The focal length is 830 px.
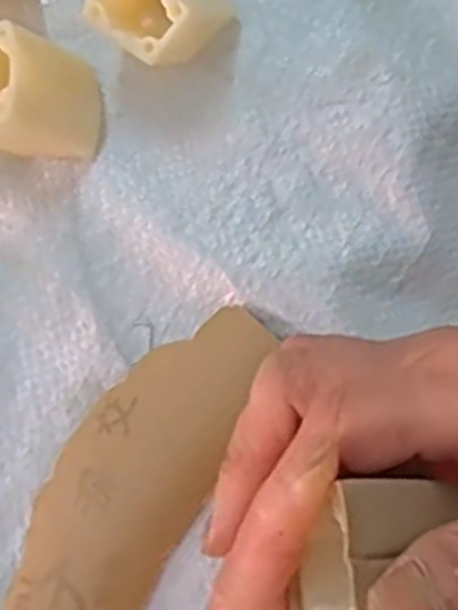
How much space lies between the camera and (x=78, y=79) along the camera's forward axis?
291 millimetres

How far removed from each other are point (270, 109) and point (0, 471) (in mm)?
151

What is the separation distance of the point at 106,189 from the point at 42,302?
0.044m

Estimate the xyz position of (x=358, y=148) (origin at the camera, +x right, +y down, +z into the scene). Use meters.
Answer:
(0.045, -0.055, 0.286)

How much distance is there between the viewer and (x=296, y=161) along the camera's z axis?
290mm

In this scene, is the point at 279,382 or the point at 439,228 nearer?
the point at 279,382

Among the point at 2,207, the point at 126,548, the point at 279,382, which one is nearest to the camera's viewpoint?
the point at 279,382

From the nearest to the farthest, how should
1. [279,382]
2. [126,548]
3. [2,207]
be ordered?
[279,382] < [126,548] < [2,207]

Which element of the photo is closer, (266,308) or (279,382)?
(279,382)

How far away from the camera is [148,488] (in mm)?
268

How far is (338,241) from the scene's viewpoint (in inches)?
11.05

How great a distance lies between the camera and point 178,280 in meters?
0.286

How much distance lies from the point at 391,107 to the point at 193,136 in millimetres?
71

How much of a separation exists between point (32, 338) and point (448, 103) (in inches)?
6.54

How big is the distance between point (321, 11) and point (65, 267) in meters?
0.129

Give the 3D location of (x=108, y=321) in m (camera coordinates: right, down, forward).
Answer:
(-0.040, 0.005, 0.285)

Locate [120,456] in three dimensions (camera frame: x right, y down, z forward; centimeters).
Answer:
(-3.4, 4.7, 27.2)

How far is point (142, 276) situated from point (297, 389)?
0.320 ft

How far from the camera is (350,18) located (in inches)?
11.42

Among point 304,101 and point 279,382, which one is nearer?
point 279,382

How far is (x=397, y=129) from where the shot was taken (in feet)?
0.930

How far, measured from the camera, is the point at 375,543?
0.172 meters

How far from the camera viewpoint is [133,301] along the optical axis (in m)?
0.287
